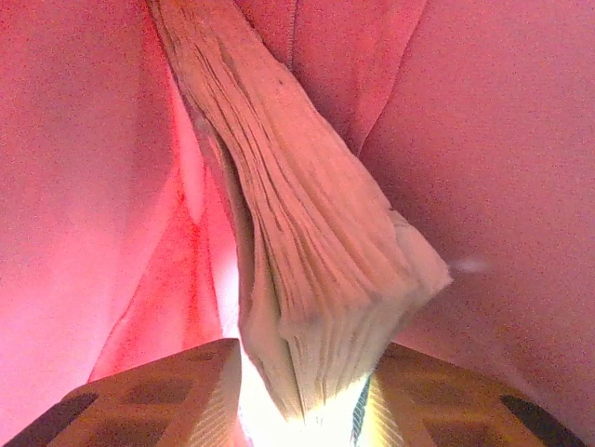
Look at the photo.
**What distance is the book at column 307, row 233 from the robot's fingertips? Reply in plain English.**
The gap between the jaw tips and the book at column 307, row 233 is about 39mm.

